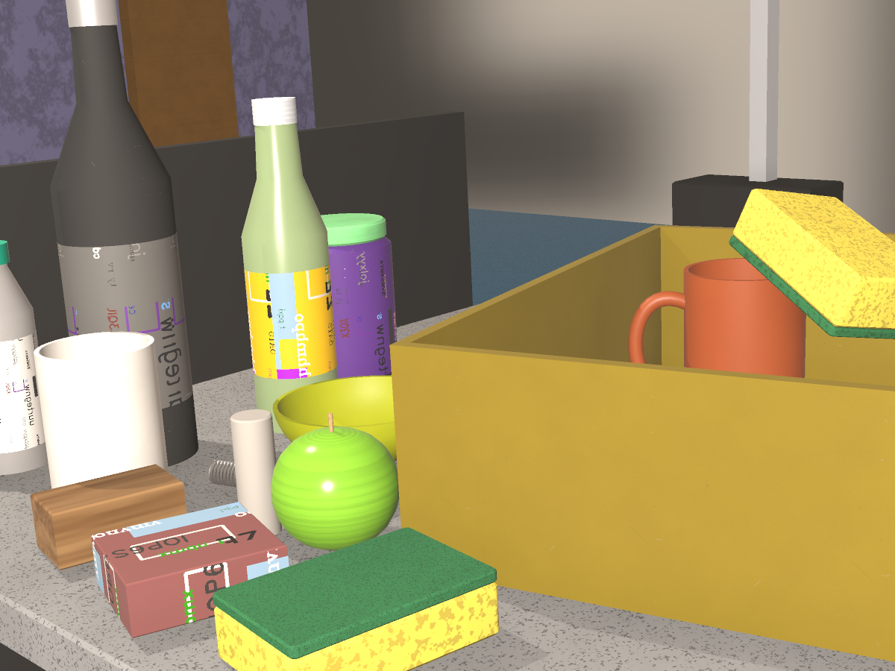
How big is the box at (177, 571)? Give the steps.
Real span ≈ 9.8 cm
Endpoints: (100, 589), (287, 546)
Apparent span = √((287 − 100)² + (589 − 546)²) = 192 px
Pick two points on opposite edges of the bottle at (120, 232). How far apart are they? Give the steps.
Real span ≈ 7.4 cm
Endpoints: (57, 239), (175, 227)
Apparent span = √((175 − 57)² + (239 − 227)²) = 119 px
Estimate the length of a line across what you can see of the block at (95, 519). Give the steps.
Real span ≈ 8.3 cm
Endpoints: (36, 534), (185, 498)
Apparent span = √((185 − 36)² + (534 − 498)²) = 153 px
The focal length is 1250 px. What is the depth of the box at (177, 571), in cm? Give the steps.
Distance from the camera = focal length × real span ÷ apparent span = 1250 × 9.8 ÷ 192 = 63.8 cm
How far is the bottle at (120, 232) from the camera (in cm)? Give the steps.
Distance from the camera = focal length × real span ÷ apparent span = 1250 × 7.4 ÷ 119 = 77.7 cm
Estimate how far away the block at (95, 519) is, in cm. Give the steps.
Distance from the camera = focal length × real span ÷ apparent span = 1250 × 8.3 ÷ 153 = 67.8 cm
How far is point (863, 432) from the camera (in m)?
0.517
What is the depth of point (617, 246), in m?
0.862
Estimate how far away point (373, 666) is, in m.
0.531
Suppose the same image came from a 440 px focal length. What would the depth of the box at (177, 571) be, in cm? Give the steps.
Distance from the camera = focal length × real span ÷ apparent span = 440 × 9.8 ÷ 192 = 22.5 cm
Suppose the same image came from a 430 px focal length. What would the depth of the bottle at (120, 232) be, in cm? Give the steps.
Distance from the camera = focal length × real span ÷ apparent span = 430 × 7.4 ÷ 119 = 26.7 cm
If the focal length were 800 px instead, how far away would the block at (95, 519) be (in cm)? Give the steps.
Distance from the camera = focal length × real span ÷ apparent span = 800 × 8.3 ÷ 153 = 43.4 cm
